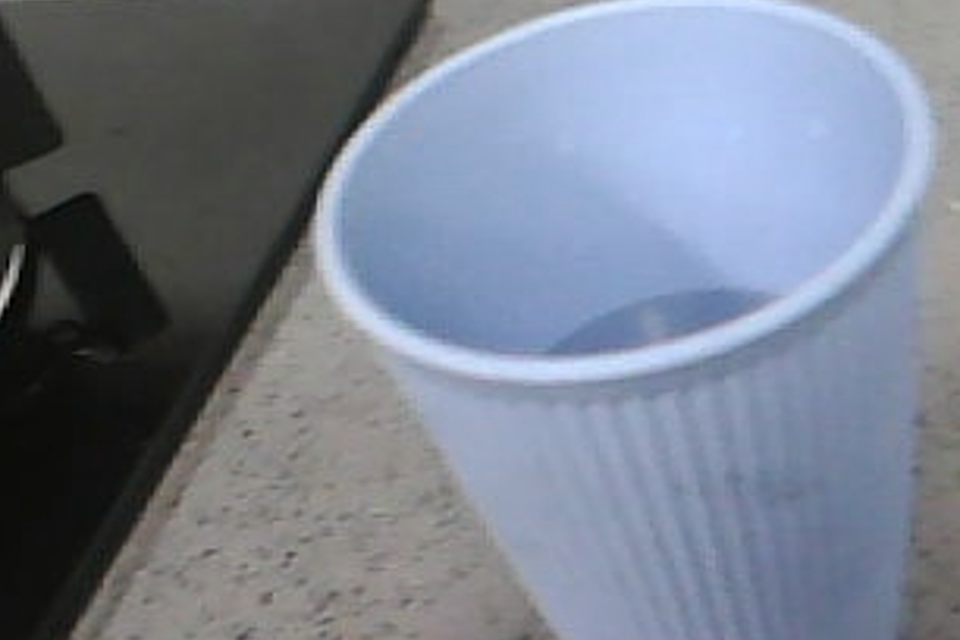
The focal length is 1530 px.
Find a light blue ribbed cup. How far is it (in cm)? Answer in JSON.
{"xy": [622, 249], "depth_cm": 24.4}
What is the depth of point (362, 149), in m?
0.214
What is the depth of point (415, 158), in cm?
22.1
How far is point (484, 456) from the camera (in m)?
0.195
